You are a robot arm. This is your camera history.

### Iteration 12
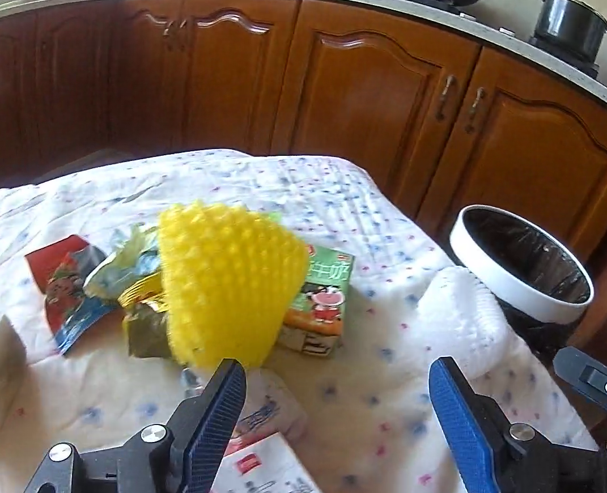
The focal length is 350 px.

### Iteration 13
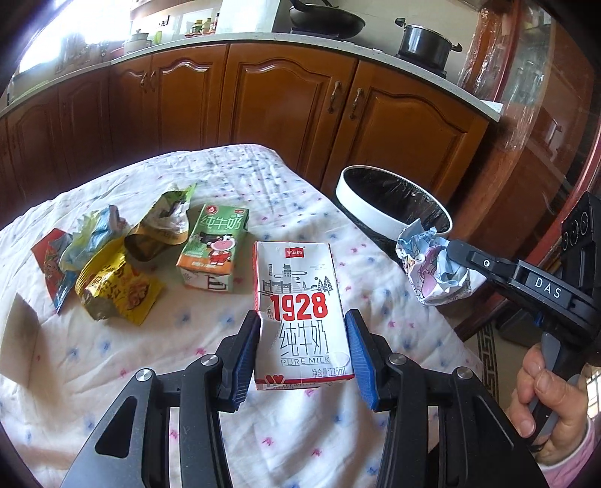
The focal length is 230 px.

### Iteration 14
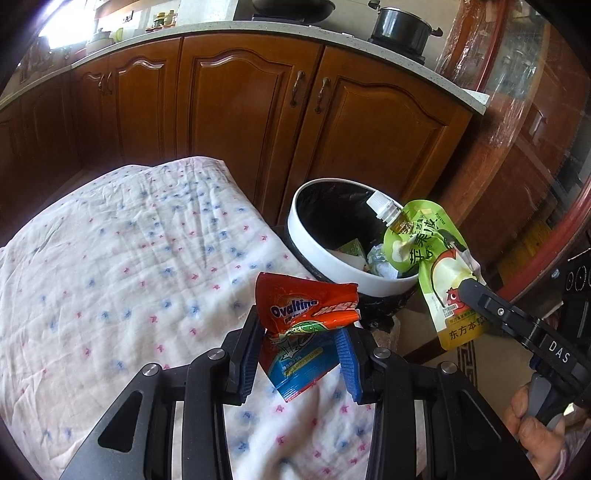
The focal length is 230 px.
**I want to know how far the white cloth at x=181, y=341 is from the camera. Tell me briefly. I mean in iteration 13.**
Close to 166 millimetres.

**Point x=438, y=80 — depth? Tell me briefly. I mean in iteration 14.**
The depth is 413 millimetres.

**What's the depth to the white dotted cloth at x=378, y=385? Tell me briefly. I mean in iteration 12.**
Maybe 220 millimetres.

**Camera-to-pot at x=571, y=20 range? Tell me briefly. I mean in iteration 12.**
It's about 639 millimetres away.

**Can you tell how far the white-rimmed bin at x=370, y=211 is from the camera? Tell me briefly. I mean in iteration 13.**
The white-rimmed bin at x=370, y=211 sits about 301 millimetres away.

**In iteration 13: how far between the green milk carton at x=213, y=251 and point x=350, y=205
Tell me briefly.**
Around 200 millimetres.

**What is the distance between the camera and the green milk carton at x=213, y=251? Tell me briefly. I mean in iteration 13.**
I'd estimate 199 millimetres.

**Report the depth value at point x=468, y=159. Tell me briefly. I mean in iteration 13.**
622 millimetres or so.

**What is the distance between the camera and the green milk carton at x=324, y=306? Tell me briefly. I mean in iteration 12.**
I'd estimate 249 millimetres.

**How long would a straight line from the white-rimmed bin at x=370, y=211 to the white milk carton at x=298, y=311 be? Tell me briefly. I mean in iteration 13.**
~227 millimetres

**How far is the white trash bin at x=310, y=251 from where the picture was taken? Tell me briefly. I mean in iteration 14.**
Roughly 259 millimetres from the viewpoint.

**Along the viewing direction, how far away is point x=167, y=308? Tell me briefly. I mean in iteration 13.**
Close to 181 millimetres.

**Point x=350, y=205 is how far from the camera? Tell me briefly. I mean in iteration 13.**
I'd estimate 323 millimetres.

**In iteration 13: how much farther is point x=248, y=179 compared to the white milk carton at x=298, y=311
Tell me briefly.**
Point x=248, y=179 is farther by 225 millimetres.

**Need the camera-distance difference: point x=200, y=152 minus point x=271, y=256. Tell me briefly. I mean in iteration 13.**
266 millimetres more distance.

